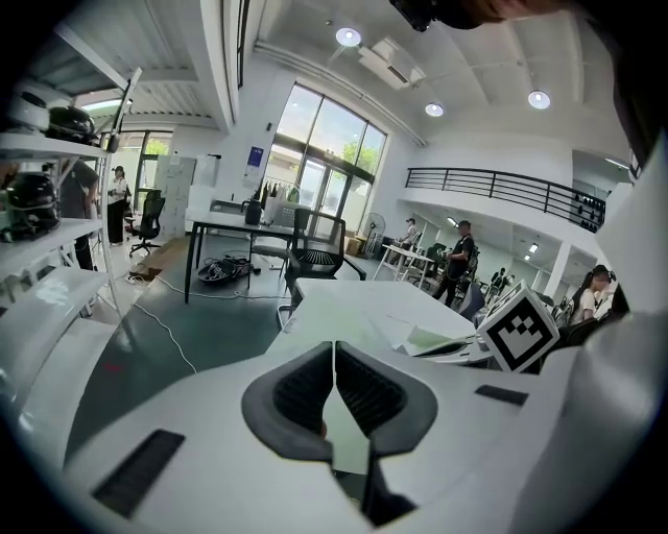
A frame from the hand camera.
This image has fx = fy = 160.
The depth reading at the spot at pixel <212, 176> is 2.79 meters.
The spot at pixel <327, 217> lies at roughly 1.44 meters from the camera.
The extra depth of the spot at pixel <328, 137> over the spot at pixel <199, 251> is 2.44 meters.
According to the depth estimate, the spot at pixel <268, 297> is 1.73 meters from the camera.
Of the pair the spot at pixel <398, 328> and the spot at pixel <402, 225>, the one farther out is the spot at pixel <402, 225>.
